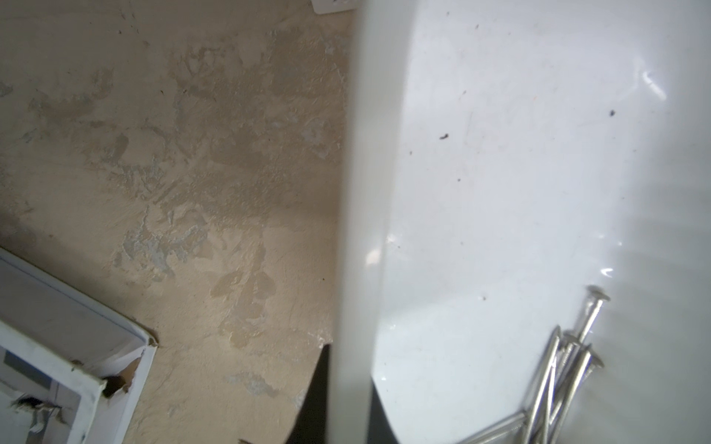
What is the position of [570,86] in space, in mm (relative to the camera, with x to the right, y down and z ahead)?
(92, -50, 102)

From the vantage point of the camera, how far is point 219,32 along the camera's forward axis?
0.16 metres

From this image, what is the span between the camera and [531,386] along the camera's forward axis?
144mm

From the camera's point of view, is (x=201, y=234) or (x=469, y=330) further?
(x=201, y=234)

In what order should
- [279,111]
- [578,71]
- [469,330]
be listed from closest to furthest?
1. [578,71]
2. [469,330]
3. [279,111]

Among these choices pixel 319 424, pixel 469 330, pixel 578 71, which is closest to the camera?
pixel 319 424

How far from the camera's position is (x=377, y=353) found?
0.12m

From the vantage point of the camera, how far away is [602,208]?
121 mm

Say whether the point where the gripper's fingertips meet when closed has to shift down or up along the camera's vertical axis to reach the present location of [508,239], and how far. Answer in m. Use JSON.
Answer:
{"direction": "up", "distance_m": 0.040}

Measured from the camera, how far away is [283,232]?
0.17 meters

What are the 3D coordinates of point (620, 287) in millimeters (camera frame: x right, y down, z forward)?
(143, 35, 130)

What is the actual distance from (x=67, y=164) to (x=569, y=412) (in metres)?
0.36

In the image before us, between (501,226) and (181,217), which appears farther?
(181,217)

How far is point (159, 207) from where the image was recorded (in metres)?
0.18

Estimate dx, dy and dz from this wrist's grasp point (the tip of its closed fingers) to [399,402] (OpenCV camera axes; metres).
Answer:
(0.028, 0.043, 0.038)

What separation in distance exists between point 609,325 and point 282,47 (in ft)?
0.80

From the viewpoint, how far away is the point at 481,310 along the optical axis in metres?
0.13

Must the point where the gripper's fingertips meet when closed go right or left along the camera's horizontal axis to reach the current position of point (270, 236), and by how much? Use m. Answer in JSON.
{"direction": "left", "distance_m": 0.054}

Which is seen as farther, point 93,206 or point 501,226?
point 93,206

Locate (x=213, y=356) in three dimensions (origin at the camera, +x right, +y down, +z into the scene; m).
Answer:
(-0.099, 0.097, 0.184)

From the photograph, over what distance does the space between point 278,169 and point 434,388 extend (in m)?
0.15

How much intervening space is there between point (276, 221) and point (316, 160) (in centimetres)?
4.8

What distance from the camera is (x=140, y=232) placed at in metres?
0.18

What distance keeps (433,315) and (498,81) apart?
3.98 inches

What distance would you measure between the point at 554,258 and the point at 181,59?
0.25 metres

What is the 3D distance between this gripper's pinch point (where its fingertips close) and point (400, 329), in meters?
0.04

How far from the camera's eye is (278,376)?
0.595 feet
